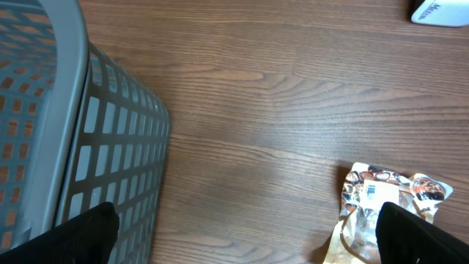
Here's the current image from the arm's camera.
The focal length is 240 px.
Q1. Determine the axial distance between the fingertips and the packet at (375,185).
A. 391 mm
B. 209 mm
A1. B.

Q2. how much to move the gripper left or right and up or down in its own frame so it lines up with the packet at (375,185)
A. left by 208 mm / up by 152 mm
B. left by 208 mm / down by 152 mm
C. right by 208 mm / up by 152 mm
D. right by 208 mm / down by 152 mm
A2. D.

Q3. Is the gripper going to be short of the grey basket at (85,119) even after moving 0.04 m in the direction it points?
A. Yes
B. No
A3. A.

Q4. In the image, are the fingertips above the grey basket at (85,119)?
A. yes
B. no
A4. B.

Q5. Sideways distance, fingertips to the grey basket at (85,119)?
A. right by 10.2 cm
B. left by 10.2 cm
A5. B.

